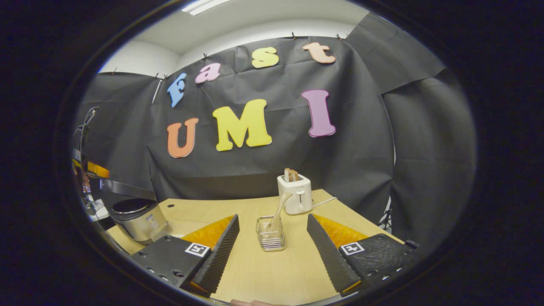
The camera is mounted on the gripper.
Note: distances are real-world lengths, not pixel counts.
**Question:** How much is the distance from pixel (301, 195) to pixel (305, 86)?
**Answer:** approximately 680 mm

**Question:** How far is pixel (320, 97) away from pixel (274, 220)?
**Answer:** approximately 722 mm

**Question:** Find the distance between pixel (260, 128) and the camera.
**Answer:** approximately 757 mm

